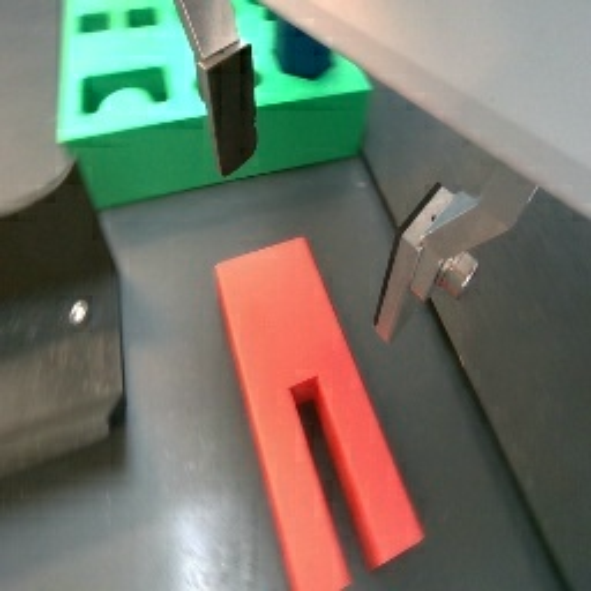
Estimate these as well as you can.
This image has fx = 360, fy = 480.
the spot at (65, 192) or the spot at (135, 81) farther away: the spot at (135, 81)
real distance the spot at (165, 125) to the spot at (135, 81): 59 millimeters
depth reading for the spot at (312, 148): 305 millimeters
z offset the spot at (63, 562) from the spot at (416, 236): 67 millimeters
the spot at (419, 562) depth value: 185 millimeters
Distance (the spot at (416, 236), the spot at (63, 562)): 198 millimeters
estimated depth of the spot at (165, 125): 252 millimeters
